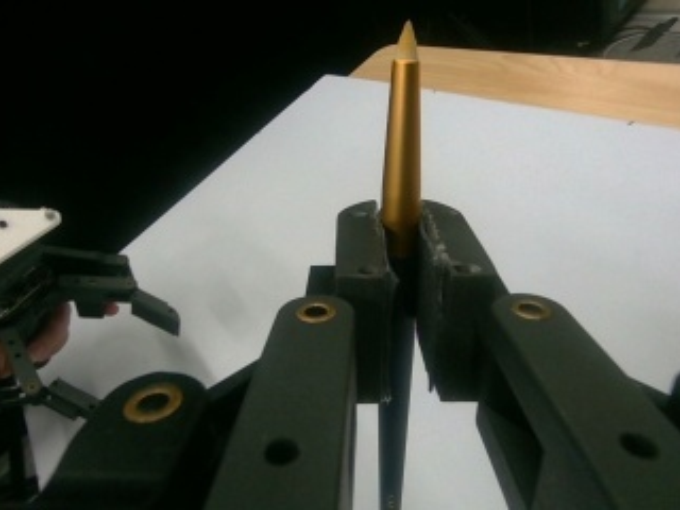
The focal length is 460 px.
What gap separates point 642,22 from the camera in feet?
4.850

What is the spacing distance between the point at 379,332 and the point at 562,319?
3.1cm

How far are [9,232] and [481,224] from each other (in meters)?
0.299

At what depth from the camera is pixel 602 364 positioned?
2.43 inches

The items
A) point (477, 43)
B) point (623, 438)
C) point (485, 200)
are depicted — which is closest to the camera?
point (623, 438)

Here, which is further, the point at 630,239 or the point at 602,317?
the point at 630,239

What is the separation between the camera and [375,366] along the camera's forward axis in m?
0.087

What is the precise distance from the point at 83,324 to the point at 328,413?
1.682 feet

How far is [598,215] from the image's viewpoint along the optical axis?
0.965 ft

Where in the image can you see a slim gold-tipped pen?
[400,149]

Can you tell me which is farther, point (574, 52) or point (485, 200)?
point (574, 52)

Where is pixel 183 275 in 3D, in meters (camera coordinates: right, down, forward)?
(-0.154, 0.020, 0.463)

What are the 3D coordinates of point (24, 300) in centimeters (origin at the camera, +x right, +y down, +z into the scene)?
(-20.1, 2.9, 30.2)

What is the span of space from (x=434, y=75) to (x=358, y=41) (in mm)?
864

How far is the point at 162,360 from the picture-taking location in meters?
0.396

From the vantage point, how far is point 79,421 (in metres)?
0.398

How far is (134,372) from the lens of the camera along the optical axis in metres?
0.403

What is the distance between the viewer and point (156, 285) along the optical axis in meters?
0.472
